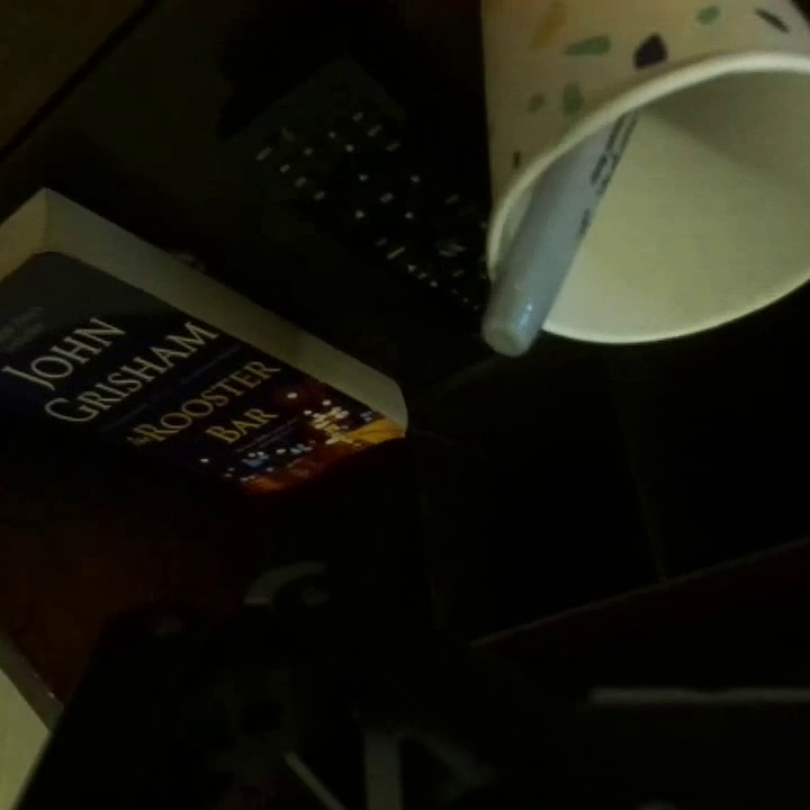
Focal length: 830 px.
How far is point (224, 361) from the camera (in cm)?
34.3
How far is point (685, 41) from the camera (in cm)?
15.2
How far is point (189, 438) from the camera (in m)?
0.391
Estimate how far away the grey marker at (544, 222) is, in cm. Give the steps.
Real span ≈ 1.5 cm
Endpoints: (523, 213), (582, 240)
Span in pixels = √((582 − 523)² + (240 − 213)²) = 65 px
Distance from the camera = focal length × real span ÷ span in pixels = 830 × 1.5 ÷ 65 = 19.2 cm
